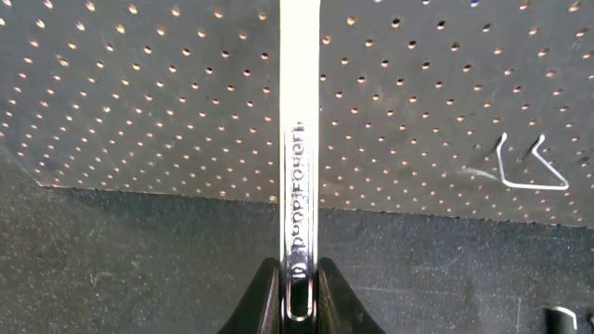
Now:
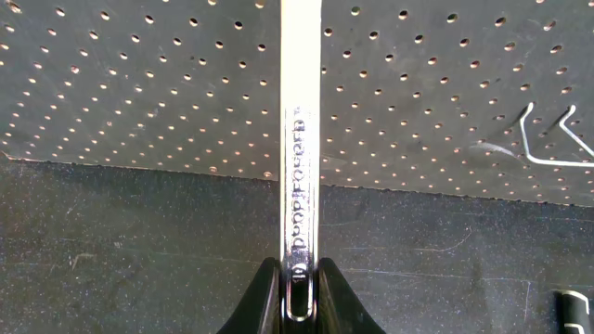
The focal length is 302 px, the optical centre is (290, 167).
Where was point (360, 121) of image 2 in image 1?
[354, 150]
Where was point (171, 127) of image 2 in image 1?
[186, 156]
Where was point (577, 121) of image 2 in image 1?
[548, 148]
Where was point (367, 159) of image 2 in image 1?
[362, 183]
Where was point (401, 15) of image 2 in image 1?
[383, 63]
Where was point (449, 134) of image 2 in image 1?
[435, 160]
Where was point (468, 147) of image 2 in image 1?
[454, 171]
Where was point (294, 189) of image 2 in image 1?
moved
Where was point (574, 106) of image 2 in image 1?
[543, 135]
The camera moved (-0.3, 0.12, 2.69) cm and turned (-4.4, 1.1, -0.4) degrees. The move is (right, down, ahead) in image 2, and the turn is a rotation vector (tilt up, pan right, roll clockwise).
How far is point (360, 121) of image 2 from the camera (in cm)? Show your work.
Match in image 1: (354, 150)
Lens distortion: small
Without the rotation = (354, 150) rotated by (4.4, -1.1, 0.4) degrees = (349, 127)
Shift in x = 349 - 360 = -11 px
Pixels from centre = 349 - 290 = 59 px
Depth = (focal length · move right - pixels from centre · move ahead) / shift = (302 · (-0.3) - 59 · 2.69) / (-11) = (-90.6 - 158.71) / (-11) = -249.31 / (-11) = 22.7 cm
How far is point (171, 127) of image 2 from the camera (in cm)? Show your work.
Match in image 1: (186, 156)
Lens distortion: small
Without the rotation = (186, 156) rotated by (4.4, -1.1, 0.4) degrees = (179, 132)
Shift in x = 179 - 171 = 8 px, too small to triangulate
Depth ≈ 24.8 cm
